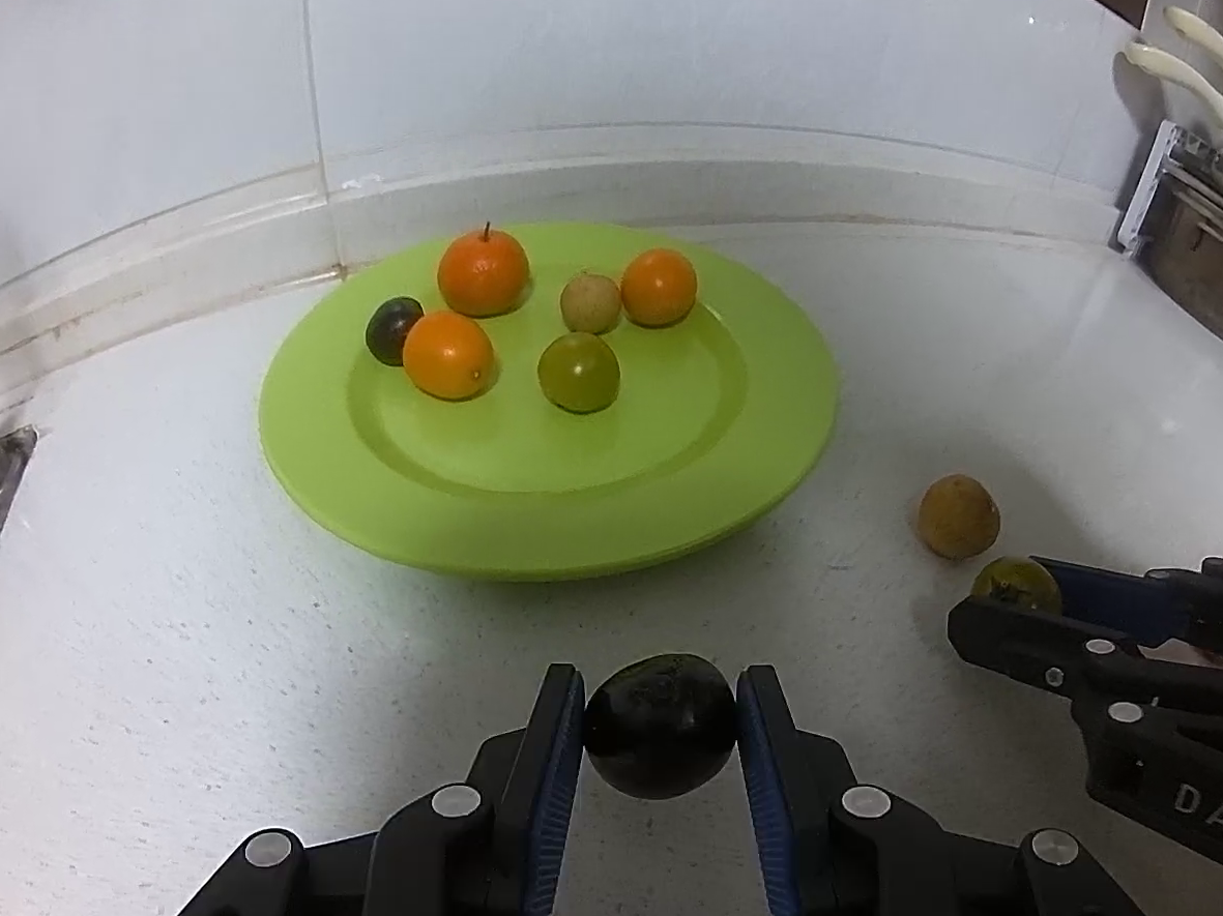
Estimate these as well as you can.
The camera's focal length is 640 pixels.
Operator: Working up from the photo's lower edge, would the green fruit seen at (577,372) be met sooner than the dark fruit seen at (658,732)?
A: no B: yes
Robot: A
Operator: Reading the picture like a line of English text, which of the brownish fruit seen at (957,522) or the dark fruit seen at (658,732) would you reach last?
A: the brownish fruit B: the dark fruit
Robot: A
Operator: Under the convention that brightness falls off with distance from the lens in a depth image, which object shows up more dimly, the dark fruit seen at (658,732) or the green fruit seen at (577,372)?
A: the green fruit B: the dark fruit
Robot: A
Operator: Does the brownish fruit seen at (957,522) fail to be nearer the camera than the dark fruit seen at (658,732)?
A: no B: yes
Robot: B
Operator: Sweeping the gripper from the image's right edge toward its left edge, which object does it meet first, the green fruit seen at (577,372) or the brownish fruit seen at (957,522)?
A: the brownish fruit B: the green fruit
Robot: A
